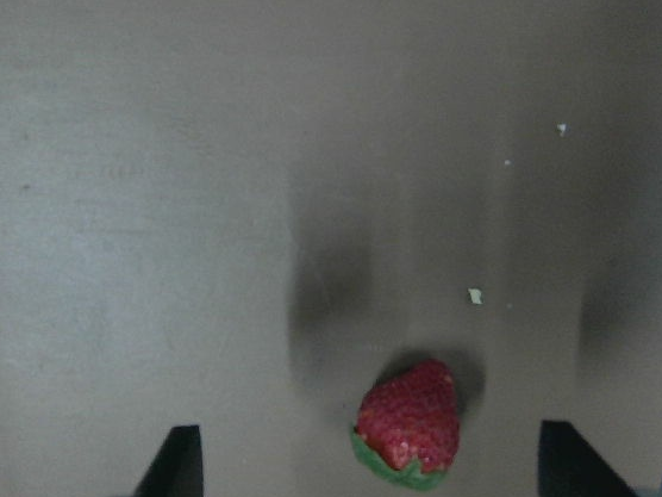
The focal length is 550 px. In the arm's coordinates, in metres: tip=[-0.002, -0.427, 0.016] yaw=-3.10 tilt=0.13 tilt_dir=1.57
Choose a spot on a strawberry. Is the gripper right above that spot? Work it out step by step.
Strawberry: at (404, 438)
Spot straight below the gripper: (367, 436)
Offset right in the picture ≈ 0.010 m
Offset up in the picture ≈ 0.003 m
Picture right, in the arm's axes = (cos(yaw), sin(yaw)) = (cos(-3.10), sin(-3.10)) = (-0.999, -0.042)
Picture up, in the arm's axes = (-sin(yaw), cos(yaw)) = (0.042, -0.999)
Move = offset right * picture right + offset up * picture up = 0.010 * (-0.999, -0.042) + 0.003 * (0.042, -0.999) = (-0.010, -0.003) m
New position = tip + move = (-0.002, -0.427) + (-0.010, -0.003) = (-0.012, -0.430) m
Length of the move = sqrt((-0.010)^2 + (-0.003)^2) = 0.010 m
Lined up (within 0.02 m)? 0.010 < 0.02, so yes
